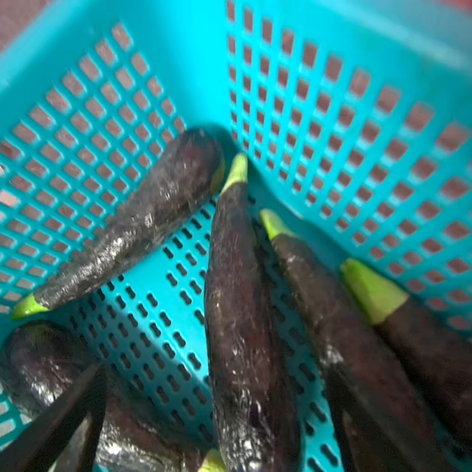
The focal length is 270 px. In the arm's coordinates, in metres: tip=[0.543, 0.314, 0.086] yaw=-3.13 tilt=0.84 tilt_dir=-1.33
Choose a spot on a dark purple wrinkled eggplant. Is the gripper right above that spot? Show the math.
Dark purple wrinkled eggplant: pixel (347, 345)
Where the gripper would land: (226, 375)
Error right in the picture ≈ 0.051 m
Error up in the picture ≈ 0.010 m
Picture right, in the arm's axes = (cos(yaw), sin(yaw)) = (cos(-3.13), sin(-3.13)) = (-1.000, -0.012)
Picture up, in the arm's axes = (-sin(yaw), cos(yaw)) = (0.012, -1.000)
Move = error right · picture right + error up · picture up = 0.051 · (-1.000, -0.012) + 0.010 · (0.012, -1.000) = (-0.051, -0.011) m
Goal = tip + move = (0.543, 0.314) + (-0.051, -0.011) = (0.492, 0.303) m
Distance to move = √((-0.051)² + (-0.011)²) = 0.052 m
Lined up (within 0.02 m)? 0.052 ≥ 0.02, so no
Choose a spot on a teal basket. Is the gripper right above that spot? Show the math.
Teal basket: pixel (412, 123)
Where the gripper would land: (226, 375)
Error right in the picture ≈ 0.071 m
Error up in the picture ≈ 0.075 m
Picture right, in the arm's axes = (cos(yaw), sin(yaw)) = (cos(-3.13), sin(-3.13)) = (-1.000, -0.012)
Picture up, in the arm's axes = (-sin(yaw), cos(yaw)) = (0.012, -1.000)
Move = error right · picture right + error up · picture up = 0.071 · (-1.000, -0.012) + 0.075 · (0.012, -1.000) = (-0.070, -0.076) m
Goal = tip + move = (0.543, 0.314) + (-0.070, -0.076) = (0.473, 0.238) m
Distance to move = √((-0.070)² + (-0.076)²) = 0.103 m
Lined up (within 0.02 m)? 0.103 ≥ 0.02, so no
